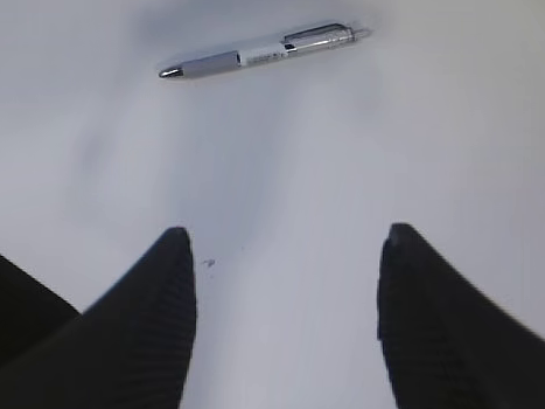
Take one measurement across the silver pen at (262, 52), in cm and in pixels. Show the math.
Real size ≈ 14.6 cm
Edges: (161, 77), (362, 29)
Size in the image = √((362 - 161)² + (77 - 29)²) = 207 px
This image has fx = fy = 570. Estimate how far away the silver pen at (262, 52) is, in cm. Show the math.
Depth = focal length · real size / size in the image = 570 · 14.6 / 207 = 40.2 cm
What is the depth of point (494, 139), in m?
0.41
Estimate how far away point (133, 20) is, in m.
0.40
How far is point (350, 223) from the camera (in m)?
0.40
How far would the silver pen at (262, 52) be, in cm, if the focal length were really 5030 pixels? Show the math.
Depth = focal length · real size / size in the image = 5030 · 14.6 / 207 = 354.8 cm
